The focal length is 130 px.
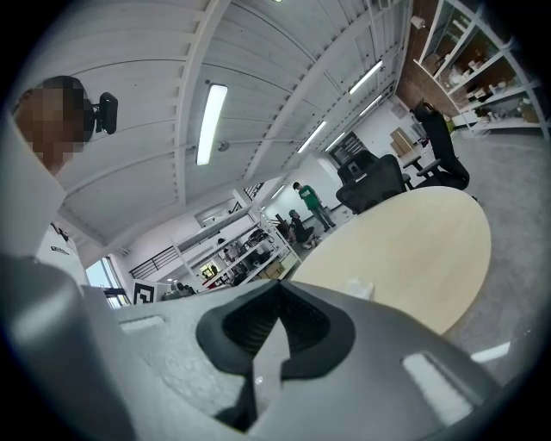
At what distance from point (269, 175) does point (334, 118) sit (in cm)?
288.4

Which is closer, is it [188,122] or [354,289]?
[354,289]

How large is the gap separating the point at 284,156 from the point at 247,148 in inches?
68.01

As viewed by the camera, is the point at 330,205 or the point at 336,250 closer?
the point at 336,250

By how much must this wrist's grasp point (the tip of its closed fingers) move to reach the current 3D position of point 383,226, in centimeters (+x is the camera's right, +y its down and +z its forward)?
(50.4, -0.3, 42.1)

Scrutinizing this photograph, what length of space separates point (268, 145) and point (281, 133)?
1.672ft

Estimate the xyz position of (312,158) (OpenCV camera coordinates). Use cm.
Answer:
(120.4, -207.8, 441.1)

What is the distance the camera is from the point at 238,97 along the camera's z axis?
1.39 metres

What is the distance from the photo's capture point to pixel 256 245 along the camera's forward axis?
247.9 cm

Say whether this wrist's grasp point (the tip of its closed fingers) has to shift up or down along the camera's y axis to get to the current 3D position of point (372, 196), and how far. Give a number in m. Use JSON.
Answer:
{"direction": "up", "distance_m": 0.190}

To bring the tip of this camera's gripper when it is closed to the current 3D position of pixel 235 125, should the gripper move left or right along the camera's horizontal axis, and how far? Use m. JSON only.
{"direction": "left", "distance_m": 0.712}

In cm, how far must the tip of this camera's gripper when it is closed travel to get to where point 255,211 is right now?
311.5

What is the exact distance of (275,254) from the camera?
8.680ft

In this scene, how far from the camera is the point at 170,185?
6.194 feet

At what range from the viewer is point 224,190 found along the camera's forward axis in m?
3.06

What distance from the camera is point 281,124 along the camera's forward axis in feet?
7.54

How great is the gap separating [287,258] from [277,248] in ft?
1.02

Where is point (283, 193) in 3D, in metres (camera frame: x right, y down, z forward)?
(0.157, -0.875, 4.869)

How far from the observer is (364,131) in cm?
400.2

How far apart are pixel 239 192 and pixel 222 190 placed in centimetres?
44.6

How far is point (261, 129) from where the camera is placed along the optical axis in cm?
230.4

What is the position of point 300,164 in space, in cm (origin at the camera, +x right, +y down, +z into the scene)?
(75.7, -193.8, 460.1)

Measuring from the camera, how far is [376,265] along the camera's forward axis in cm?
37.0

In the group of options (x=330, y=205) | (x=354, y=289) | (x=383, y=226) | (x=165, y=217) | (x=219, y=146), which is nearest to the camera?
(x=354, y=289)

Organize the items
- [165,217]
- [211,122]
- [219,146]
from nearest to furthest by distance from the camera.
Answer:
[211,122]
[219,146]
[165,217]

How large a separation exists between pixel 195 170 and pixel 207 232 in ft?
3.84

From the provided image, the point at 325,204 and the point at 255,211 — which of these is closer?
the point at 255,211
